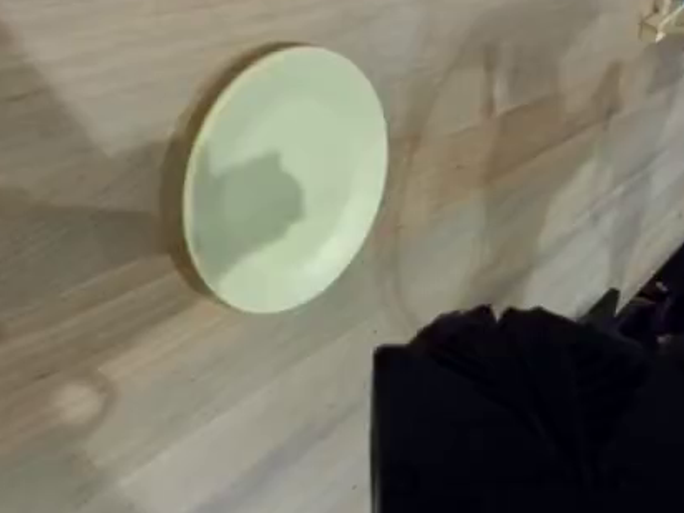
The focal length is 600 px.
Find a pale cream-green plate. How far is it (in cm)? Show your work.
Position in the image: (284, 181)
Endpoints: (278, 45), (278, 312)
Size in the image = 312 - 45 = 267 px
Physical size ≈ 11.5 cm
Distance from the camera = focal length × physical size / size in the image = 600 × 11.5 / 267 = 25.8 cm
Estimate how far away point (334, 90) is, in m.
0.261
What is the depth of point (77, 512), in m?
0.240
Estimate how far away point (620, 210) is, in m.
0.661
